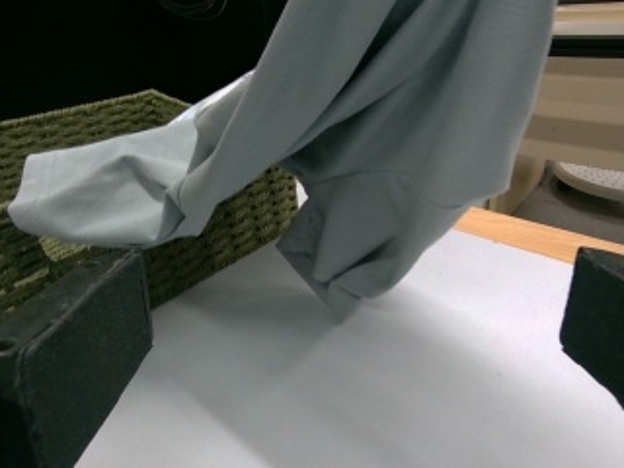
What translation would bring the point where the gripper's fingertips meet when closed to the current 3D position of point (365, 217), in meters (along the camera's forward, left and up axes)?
(0.176, -0.026, 0.018)

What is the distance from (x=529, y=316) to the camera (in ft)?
0.998

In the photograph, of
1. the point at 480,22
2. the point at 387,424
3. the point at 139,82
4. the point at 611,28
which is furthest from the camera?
the point at 139,82

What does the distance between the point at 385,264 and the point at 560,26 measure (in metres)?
1.121

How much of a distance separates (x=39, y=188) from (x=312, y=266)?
0.181 meters

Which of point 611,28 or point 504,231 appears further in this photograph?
point 611,28

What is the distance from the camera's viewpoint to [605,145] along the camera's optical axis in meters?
1.215

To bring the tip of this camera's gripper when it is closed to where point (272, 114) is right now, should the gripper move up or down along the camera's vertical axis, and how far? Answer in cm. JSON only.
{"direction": "up", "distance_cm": 6.7}

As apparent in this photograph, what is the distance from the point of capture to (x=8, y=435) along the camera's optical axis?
5.8 centimetres

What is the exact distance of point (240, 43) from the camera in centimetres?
150.7

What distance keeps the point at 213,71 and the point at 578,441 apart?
4.906 ft

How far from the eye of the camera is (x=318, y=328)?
1.020ft

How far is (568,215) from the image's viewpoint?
158.9 centimetres

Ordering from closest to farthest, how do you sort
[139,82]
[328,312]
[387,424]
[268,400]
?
1. [387,424]
2. [268,400]
3. [328,312]
4. [139,82]

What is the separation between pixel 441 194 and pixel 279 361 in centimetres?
15.2

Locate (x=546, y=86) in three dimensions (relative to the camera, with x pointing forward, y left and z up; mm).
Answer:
(1237, -696, 436)

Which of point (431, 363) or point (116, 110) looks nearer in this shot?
point (431, 363)

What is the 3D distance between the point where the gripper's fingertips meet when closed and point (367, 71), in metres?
0.139

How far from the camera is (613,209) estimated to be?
5.249ft

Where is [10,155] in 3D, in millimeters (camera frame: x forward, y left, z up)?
(456, 323, 85)

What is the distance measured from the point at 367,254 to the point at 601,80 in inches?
47.64

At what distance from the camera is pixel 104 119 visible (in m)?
0.514

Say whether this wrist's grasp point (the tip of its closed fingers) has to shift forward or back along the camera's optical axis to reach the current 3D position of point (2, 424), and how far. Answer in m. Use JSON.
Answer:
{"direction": "back", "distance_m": 0.055}

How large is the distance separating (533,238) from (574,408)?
0.230 metres

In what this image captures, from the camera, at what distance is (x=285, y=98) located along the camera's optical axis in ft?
0.694

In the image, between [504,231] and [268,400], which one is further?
[504,231]

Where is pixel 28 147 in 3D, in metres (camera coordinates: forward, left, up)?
(0.465, 0.311, 0.095)
